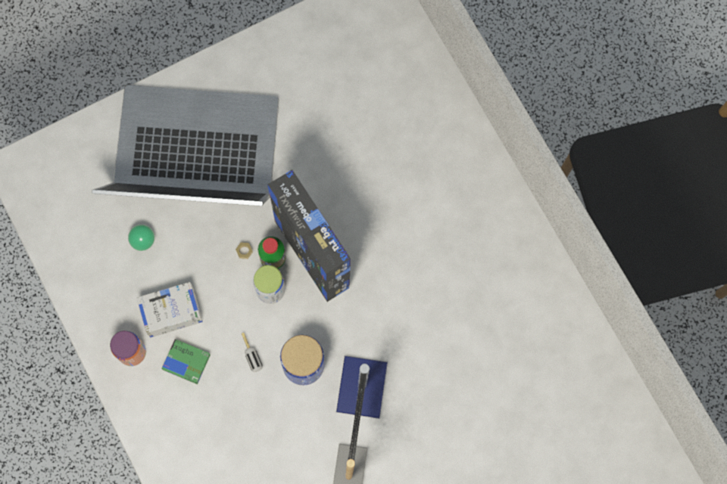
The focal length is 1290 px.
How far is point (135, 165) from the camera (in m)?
2.792
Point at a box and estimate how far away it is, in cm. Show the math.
Pixel: (185, 361)
Edge pixels: (167, 353), (203, 369)
Size in the image = √((203 − 167)² + (369 − 353)²) = 39 px
Actual size ≈ 8.2 cm
Depth = focal length × actual size ÷ size in the image = 1290 × 8.2 ÷ 39 = 271.2 cm
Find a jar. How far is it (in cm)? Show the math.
Pixel: (128, 348)
Edge pixels: (117, 358), (138, 338)
Size in the image = √((138 − 117)² + (358 − 338)²) = 29 px
Actual size ≈ 5.7 cm
Depth = focal length × actual size ÷ size in the image = 1290 × 5.7 ÷ 29 = 253.6 cm
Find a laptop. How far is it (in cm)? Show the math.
Pixel: (195, 145)
Edge pixels: (118, 139), (274, 150)
Size in the image = √((274 − 118)² + (150 − 139)²) = 156 px
Actual size ≈ 33.9 cm
Depth = focal length × actual size ÷ size in the image = 1290 × 33.9 ÷ 156 = 280.3 cm
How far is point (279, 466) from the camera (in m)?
2.661
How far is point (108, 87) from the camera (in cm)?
364.9
